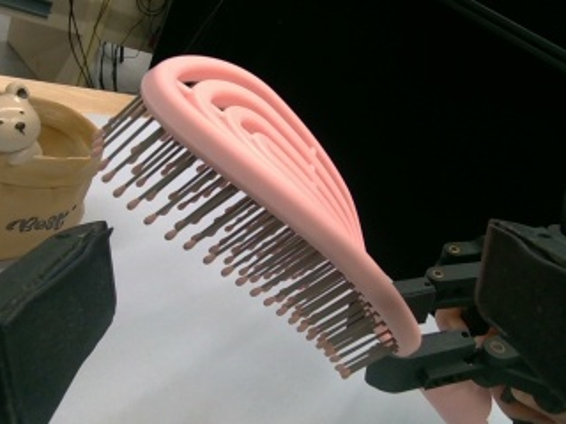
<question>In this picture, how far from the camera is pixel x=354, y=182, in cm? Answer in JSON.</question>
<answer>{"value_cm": 123.9}</answer>
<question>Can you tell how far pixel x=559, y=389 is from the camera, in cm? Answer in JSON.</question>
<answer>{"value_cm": 7.4}</answer>
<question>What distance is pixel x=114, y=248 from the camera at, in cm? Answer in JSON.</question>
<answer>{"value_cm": 27.4}</answer>
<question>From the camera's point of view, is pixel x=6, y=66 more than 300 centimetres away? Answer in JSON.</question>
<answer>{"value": false}</answer>
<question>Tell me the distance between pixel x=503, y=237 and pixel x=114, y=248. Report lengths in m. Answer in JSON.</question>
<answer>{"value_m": 0.255}</answer>
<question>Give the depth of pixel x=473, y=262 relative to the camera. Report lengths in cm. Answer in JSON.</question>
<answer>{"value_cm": 19.6}</answer>
